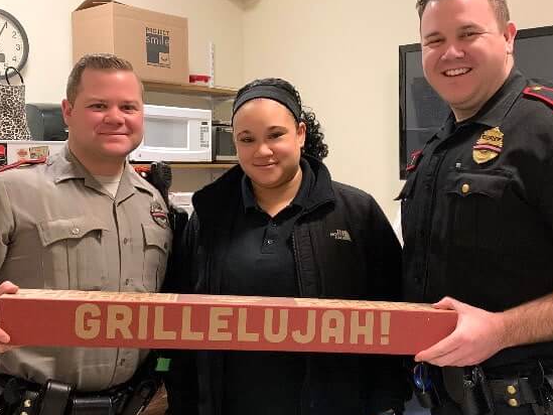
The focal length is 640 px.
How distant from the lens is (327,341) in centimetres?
128

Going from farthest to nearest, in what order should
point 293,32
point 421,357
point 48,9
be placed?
point 293,32, point 48,9, point 421,357

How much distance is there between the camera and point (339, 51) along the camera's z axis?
433 centimetres

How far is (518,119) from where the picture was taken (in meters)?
1.33

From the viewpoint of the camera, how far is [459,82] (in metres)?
1.42

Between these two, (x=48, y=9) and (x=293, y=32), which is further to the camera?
(x=293, y=32)

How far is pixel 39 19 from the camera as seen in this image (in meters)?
3.77

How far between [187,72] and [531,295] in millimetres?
3194

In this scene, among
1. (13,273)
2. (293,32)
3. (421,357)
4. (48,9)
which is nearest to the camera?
(421,357)

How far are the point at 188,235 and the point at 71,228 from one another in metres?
0.32

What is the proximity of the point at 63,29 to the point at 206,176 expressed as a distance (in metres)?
1.41

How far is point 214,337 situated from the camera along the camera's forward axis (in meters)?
1.28

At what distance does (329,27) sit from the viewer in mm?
4385

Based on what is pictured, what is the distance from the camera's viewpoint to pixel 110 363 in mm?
1592

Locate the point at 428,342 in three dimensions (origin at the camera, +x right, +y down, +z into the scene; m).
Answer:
(0.30, 0.26, 1.25)

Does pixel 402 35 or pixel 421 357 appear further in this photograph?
pixel 402 35

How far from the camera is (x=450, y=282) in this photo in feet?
4.53

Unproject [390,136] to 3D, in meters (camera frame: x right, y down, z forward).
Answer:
(0.72, -0.45, 4.08)

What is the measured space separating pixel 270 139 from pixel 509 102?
572mm

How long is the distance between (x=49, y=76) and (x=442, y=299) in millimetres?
3149

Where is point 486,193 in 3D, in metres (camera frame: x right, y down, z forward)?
(0.43, -0.03, 1.32)

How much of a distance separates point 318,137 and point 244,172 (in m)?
0.25

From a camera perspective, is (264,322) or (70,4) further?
(70,4)
